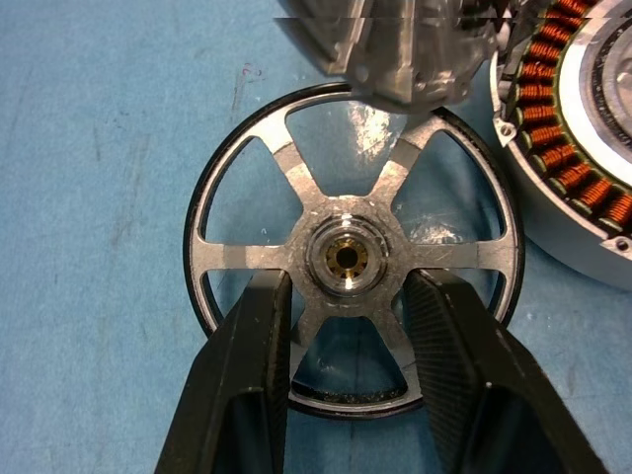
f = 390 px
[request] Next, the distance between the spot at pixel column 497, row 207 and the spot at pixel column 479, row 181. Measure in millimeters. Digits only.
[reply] 11
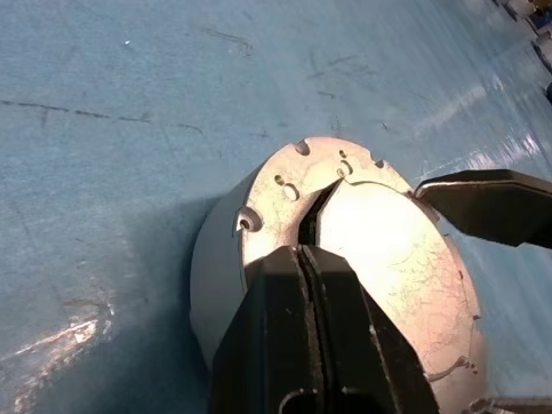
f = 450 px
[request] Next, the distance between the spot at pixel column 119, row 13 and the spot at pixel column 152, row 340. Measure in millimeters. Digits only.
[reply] 117
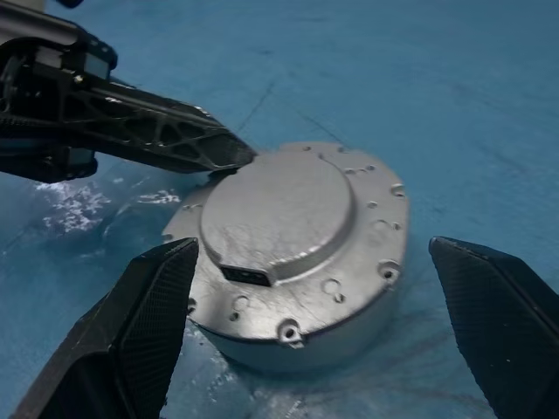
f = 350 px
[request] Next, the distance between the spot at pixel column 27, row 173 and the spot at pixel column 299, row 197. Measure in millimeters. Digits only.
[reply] 109
